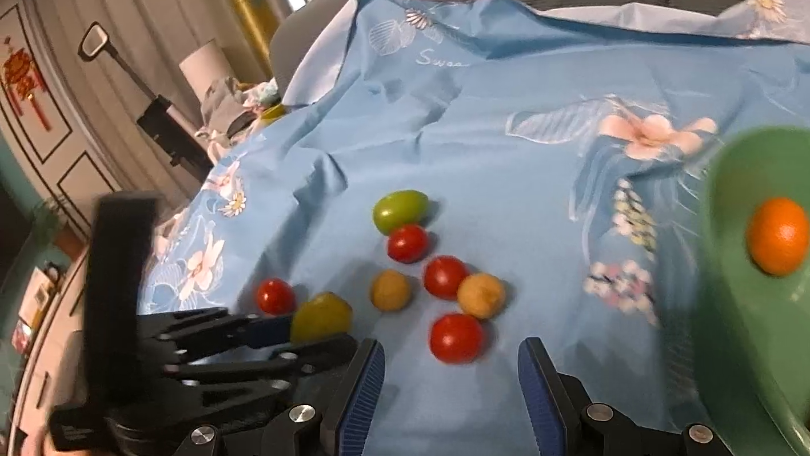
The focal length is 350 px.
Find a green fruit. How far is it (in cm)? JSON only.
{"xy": [404, 207], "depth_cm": 25.6}
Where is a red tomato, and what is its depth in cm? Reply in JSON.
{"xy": [458, 336], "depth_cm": 17.5}
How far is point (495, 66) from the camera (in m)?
0.450
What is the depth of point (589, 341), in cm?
15.9
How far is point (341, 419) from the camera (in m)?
0.073
